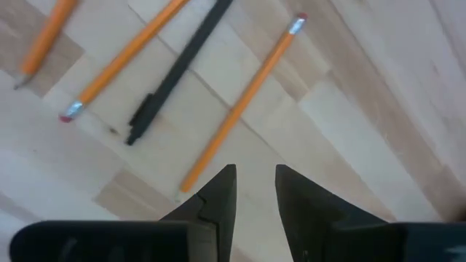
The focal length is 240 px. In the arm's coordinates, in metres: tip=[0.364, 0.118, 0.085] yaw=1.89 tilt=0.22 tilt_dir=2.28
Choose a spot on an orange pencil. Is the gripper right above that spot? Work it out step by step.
Orange pencil: pixel (230, 121)
Going straight down, the gripper lands at: (224, 124)
Gap right in the image ≈ 0.005 m
Gap up in the image ≈ 0.003 m
Image right, in the arm's axes = (cos(yaw), sin(yaw)) = (cos(1.89), sin(1.89)) = (-0.314, 0.949)
Image up, in the arm's axes = (-sin(yaw), cos(yaw)) = (-0.949, -0.314)
Move = gap right · image right + gap up · image up = 0.005 · (-0.314, 0.949) + 0.003 · (-0.949, -0.314) = (-0.004, 0.004) m
Goal = tip + move = (0.364, 0.118) + (-0.004, 0.004) = (0.360, 0.122) m
Length of the move = √((-0.004)² + 0.004²) = 0.006 m
Lined up (within 0.02 m)? 0.006 < 0.02, so yes
